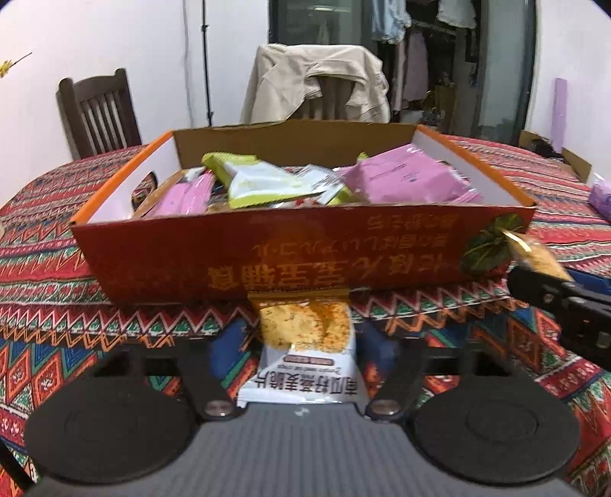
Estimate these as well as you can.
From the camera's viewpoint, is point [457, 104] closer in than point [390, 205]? no
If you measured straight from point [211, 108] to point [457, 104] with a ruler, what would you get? 314.8 centimeters
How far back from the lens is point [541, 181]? 42.0 centimeters
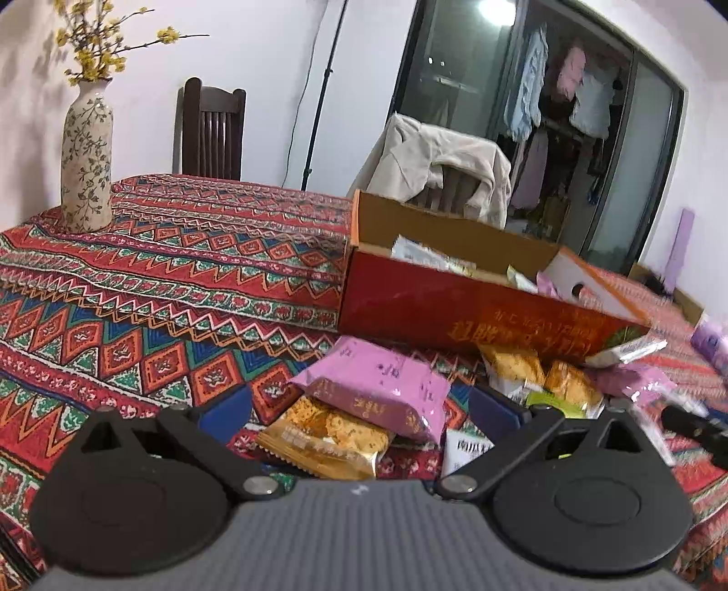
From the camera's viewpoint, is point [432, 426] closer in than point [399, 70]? yes
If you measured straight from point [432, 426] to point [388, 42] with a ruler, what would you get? 199.3 centimeters
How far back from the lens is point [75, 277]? 23.0 centimeters
